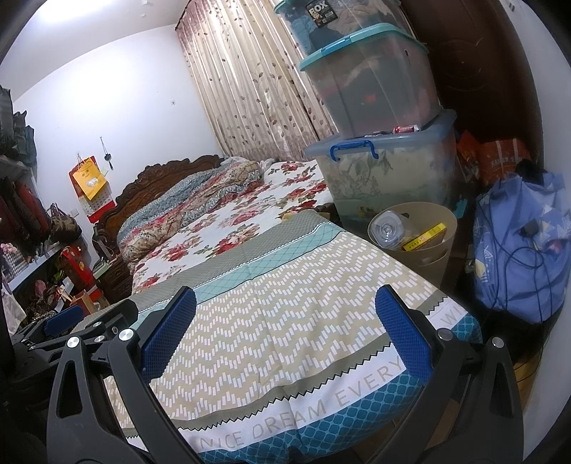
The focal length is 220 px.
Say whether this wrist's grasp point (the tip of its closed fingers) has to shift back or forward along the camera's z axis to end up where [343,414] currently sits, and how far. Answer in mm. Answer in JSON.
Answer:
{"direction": "forward", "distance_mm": 36}

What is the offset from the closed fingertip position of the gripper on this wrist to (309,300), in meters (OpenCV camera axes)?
(0.038, 0.081, 0.222)

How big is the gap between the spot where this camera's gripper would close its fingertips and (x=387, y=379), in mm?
180

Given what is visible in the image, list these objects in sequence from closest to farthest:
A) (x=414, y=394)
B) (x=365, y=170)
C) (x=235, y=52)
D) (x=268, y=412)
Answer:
1. (x=414, y=394)
2. (x=268, y=412)
3. (x=365, y=170)
4. (x=235, y=52)

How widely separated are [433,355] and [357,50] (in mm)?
670

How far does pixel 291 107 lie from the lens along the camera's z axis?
145.8 centimetres

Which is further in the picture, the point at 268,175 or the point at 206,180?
the point at 206,180

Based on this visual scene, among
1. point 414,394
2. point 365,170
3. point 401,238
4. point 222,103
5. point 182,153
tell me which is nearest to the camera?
point 414,394

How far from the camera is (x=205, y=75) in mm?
1946

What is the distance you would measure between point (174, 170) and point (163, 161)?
0.182m

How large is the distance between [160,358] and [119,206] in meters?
2.537

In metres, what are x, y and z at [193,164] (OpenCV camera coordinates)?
(-1.088, -0.767, 2.361)

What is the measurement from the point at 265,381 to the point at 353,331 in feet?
0.442

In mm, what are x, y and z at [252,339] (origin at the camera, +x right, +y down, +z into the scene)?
(-52, 172, 309)

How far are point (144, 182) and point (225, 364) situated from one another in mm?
2394

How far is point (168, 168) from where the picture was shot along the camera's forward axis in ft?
7.168

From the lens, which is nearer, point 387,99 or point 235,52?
point 387,99

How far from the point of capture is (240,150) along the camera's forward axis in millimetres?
2279

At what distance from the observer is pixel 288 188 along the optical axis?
1.307 metres

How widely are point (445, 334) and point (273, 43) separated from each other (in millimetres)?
1766

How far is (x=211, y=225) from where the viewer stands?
129.2 cm

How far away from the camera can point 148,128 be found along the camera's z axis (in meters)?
1.986

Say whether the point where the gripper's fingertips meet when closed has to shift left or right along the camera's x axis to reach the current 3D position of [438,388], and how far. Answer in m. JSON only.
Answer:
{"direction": "right", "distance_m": 0.043}

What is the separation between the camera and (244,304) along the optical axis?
395 mm

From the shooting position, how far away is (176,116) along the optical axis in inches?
85.06

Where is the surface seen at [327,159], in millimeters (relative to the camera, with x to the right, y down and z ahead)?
(138, -230, 690)

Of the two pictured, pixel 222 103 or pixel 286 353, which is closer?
pixel 286 353
